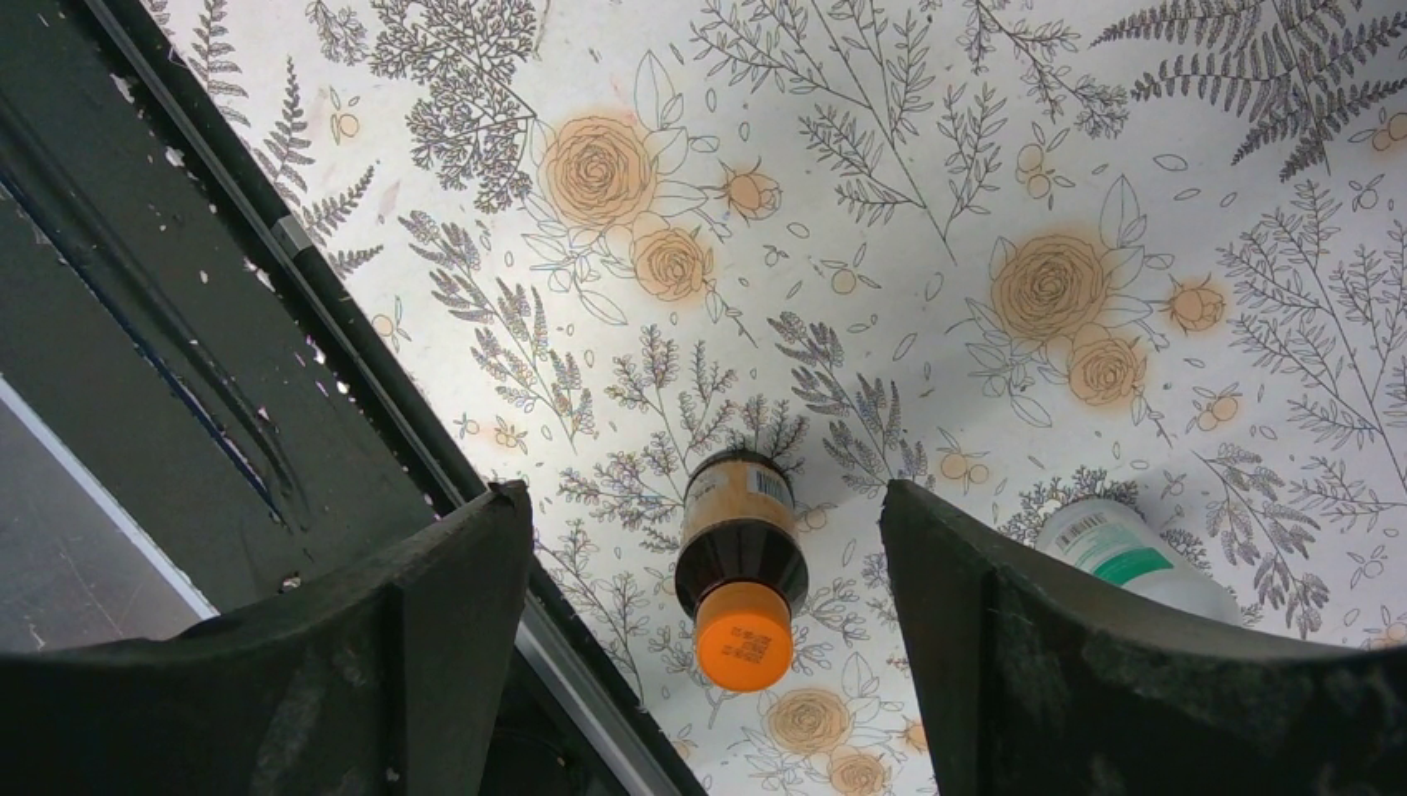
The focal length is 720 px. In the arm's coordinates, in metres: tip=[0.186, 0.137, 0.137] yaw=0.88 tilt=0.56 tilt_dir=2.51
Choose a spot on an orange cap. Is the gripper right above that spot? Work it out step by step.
Orange cap: pixel (745, 614)
Going straight down, the gripper lands at: (723, 345)
Error right in the image ≈ 0.010 m
Error up in the image ≈ -0.056 m
Image right, in the arm's axes = (cos(yaw), sin(yaw)) = (cos(0.88), sin(0.88)) = (0.637, 0.771)
Image up, in the arm's axes = (-sin(yaw), cos(yaw)) = (-0.771, 0.637)
Move = error right · image right + error up · image up = 0.010 · (0.637, 0.771) + (-0.056) · (-0.771, 0.637) = (0.050, -0.028) m
Goal = tip + move = (0.186, 0.137) + (0.050, -0.028) = (0.236, 0.109) m
Distance to move = √(0.050² + (-0.028)²) = 0.057 m
Lined up (within 0.02 m)? 0.057 ≥ 0.02, so no
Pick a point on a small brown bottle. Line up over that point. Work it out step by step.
Small brown bottle: pixel (740, 571)
Going straight down, the gripper lands at: (723, 345)
Error right in the image ≈ 0.008 m
Error up in the image ≈ -0.053 m
Image right, in the arm's axes = (cos(yaw), sin(yaw)) = (cos(0.88), sin(0.88)) = (0.637, 0.771)
Image up, in the arm's axes = (-sin(yaw), cos(yaw)) = (-0.771, 0.637)
Move = error right · image right + error up · image up = 0.008 · (0.637, 0.771) + (-0.053) · (-0.771, 0.637) = (0.046, -0.028) m
Goal = tip + move = (0.186, 0.137) + (0.046, -0.028) = (0.232, 0.109) m
Distance to move = √(0.046² + (-0.028)²) = 0.054 m
Lined up before the move (within 0.02 m)? 0.054 ≥ 0.02, so no
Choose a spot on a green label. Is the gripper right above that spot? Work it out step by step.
Green label: pixel (1135, 563)
Going straight down, the gripper lands at: (723, 345)
Error right in the image ≈ 0.147 m
Error up in the image ≈ -0.067 m
Image right, in the arm's axes = (cos(yaw), sin(yaw)) = (cos(0.88), sin(0.88)) = (0.637, 0.771)
Image up, in the arm's axes = (-sin(yaw), cos(yaw)) = (-0.771, 0.637)
Move = error right · image right + error up · image up = 0.147 · (0.637, 0.771) + (-0.067) · (-0.771, 0.637) = (0.145, 0.071) m
Goal = tip + move = (0.186, 0.137) + (0.145, 0.071) = (0.331, 0.208) m
Distance to move = √(0.145² + 0.071²) = 0.161 m
Lined up (within 0.02 m)? 0.161 ≥ 0.02, so no
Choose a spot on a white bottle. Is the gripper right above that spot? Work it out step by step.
White bottle: pixel (1097, 538)
Going straight down, the gripper lands at: (723, 345)
Error right in the image ≈ 0.144 m
Error up in the image ≈ -0.069 m
Image right, in the arm's axes = (cos(yaw), sin(yaw)) = (cos(0.88), sin(0.88)) = (0.637, 0.771)
Image up, in the arm's axes = (-sin(yaw), cos(yaw)) = (-0.771, 0.637)
Move = error right · image right + error up · image up = 0.144 · (0.637, 0.771) + (-0.069) · (-0.771, 0.637) = (0.145, 0.067) m
Goal = tip + move = (0.186, 0.137) + (0.145, 0.067) = (0.331, 0.204) m
Distance to move = √(0.145² + 0.067²) = 0.160 m
Lined up (within 0.02 m)? 0.160 ≥ 0.02, so no
